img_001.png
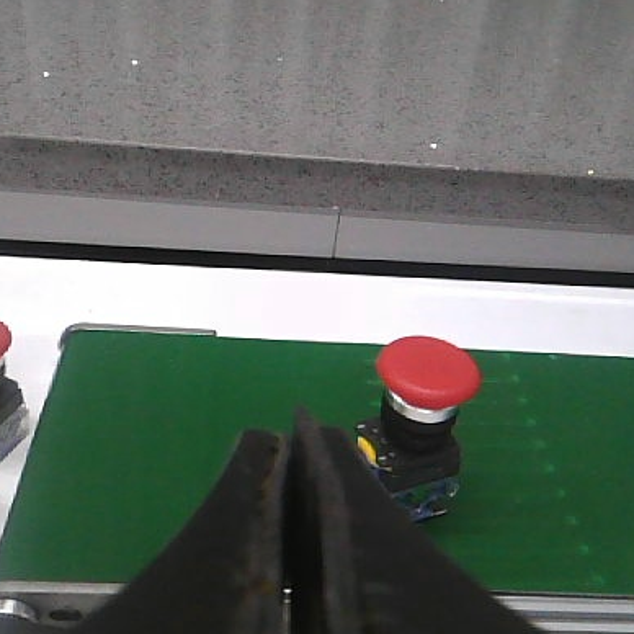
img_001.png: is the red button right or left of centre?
Right.
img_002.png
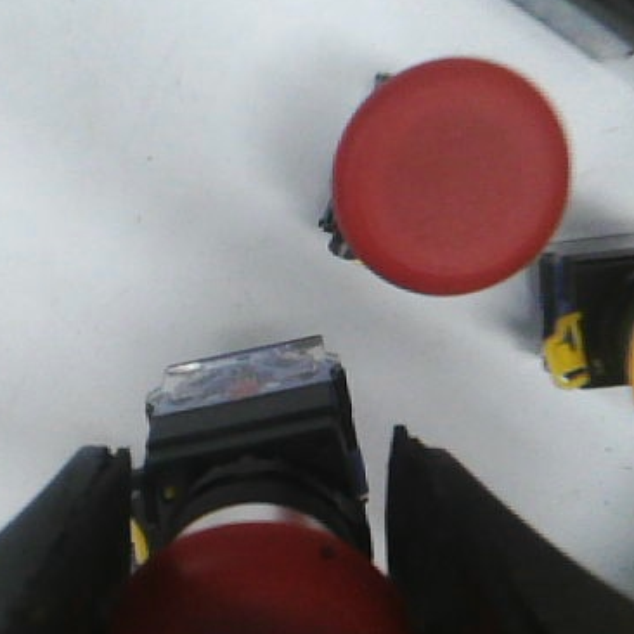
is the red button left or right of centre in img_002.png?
Right.
